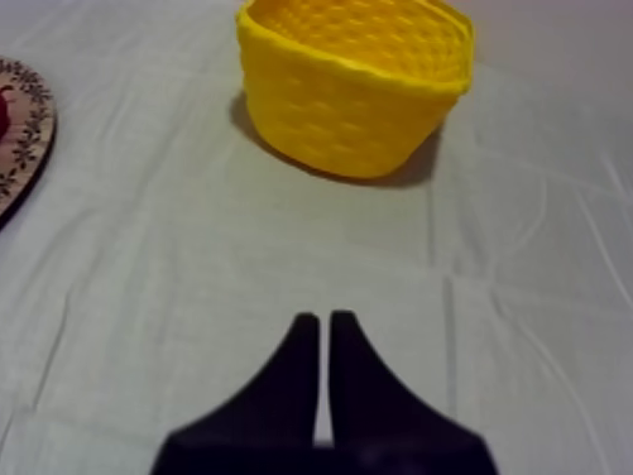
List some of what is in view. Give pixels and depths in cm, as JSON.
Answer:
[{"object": "basket", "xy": [355, 84], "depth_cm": 31.1}]

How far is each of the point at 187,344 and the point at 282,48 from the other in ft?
0.642

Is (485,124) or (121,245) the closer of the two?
(121,245)

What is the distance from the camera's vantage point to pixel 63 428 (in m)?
0.221

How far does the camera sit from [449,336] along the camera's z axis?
1.020ft

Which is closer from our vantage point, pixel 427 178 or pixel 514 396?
pixel 514 396

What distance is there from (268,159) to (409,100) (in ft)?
0.416

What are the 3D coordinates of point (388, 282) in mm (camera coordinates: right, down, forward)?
(49, 30, 331)

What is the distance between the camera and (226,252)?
0.321 meters

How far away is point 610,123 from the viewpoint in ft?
1.914

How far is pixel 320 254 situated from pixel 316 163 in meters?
0.080

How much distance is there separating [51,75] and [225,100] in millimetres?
183

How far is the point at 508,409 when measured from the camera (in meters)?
0.281

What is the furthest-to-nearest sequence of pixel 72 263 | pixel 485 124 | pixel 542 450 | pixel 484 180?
pixel 485 124 > pixel 484 180 > pixel 72 263 > pixel 542 450

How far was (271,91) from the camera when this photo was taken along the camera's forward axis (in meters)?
0.341

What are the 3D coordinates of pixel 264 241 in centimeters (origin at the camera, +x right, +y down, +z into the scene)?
(-3.5, 0.3, 33.3)

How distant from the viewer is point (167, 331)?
0.901ft

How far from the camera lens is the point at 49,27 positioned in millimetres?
474
